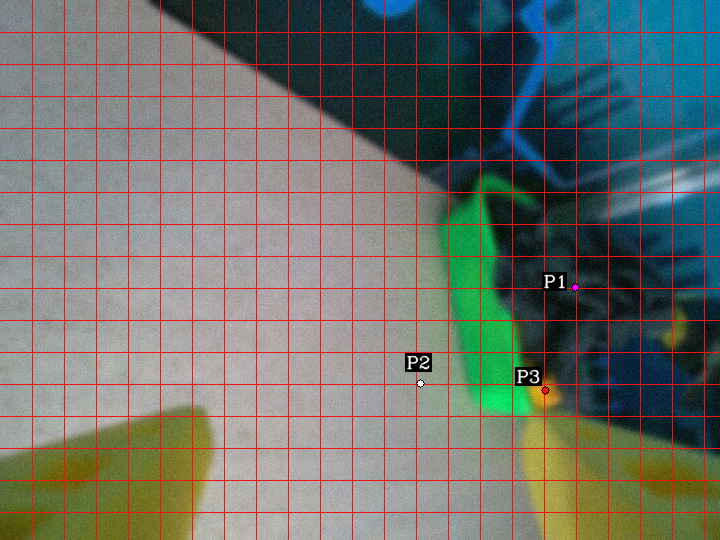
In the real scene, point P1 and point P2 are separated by 0.22 m, point to point.
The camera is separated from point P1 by 0.53 m.
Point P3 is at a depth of 0.54 m.
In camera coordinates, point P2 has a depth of 0.56 m.
